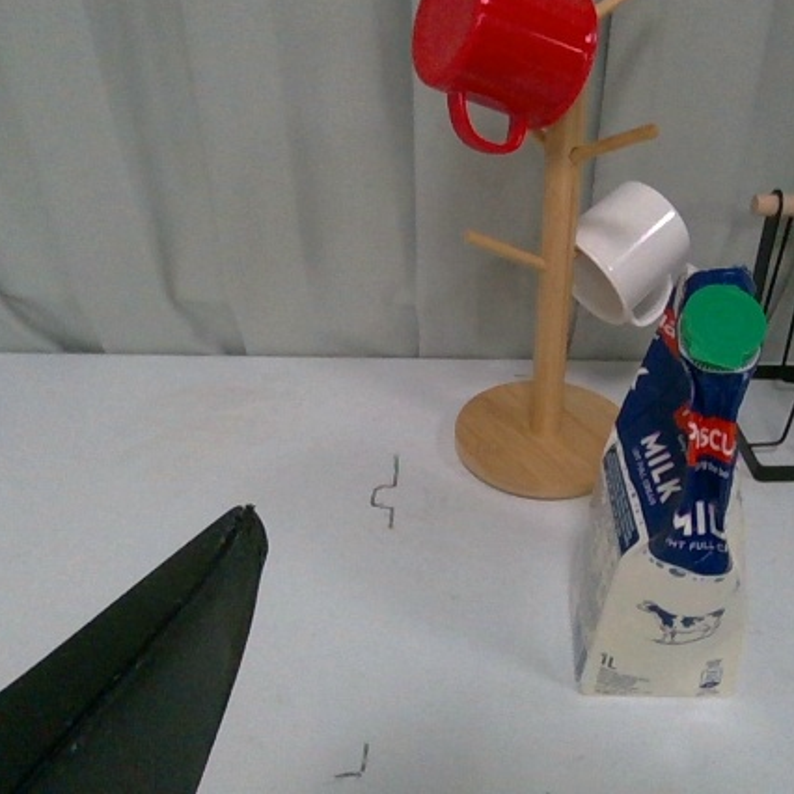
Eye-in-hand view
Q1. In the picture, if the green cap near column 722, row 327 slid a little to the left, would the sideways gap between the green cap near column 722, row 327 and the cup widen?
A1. no

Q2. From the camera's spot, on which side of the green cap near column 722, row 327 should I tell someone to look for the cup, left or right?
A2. left

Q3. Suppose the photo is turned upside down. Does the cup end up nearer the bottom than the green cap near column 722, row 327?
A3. yes

